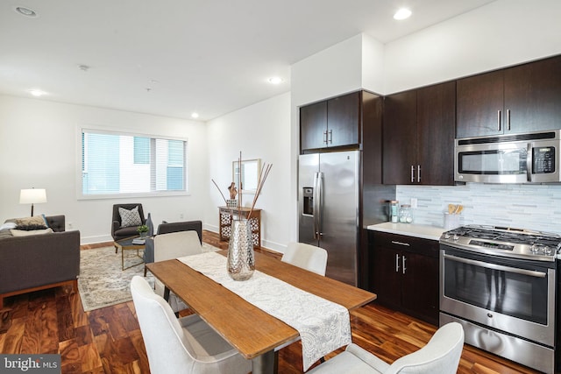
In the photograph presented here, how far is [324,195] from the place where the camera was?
11.1 ft

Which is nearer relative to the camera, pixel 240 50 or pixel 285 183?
pixel 240 50

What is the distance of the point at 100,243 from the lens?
6180 mm

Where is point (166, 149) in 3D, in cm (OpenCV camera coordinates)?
(-286, -94, 724)

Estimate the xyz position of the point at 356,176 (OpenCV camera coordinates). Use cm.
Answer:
(80, -11, 307)

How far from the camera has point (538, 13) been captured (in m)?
2.32

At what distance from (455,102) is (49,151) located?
271 inches

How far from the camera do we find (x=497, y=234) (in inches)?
97.0

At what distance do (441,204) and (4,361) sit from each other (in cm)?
407

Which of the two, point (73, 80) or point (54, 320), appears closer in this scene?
point (54, 320)

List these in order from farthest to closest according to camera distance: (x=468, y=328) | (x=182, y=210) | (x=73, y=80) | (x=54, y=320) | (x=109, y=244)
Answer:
(x=182, y=210), (x=109, y=244), (x=73, y=80), (x=54, y=320), (x=468, y=328)

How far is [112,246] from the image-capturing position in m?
5.89

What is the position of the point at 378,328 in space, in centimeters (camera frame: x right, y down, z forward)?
(91, 132, 269)

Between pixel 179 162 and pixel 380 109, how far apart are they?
18.5 feet

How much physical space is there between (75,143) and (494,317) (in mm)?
7218

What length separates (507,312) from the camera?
2199 mm

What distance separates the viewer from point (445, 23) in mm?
2846

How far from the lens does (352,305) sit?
1.43 m

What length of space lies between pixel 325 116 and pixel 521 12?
6.24 ft

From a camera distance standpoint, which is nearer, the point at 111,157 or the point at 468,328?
the point at 468,328

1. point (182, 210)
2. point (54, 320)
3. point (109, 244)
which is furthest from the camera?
point (182, 210)

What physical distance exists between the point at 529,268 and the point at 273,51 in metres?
3.27

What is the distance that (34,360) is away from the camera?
2211 millimetres
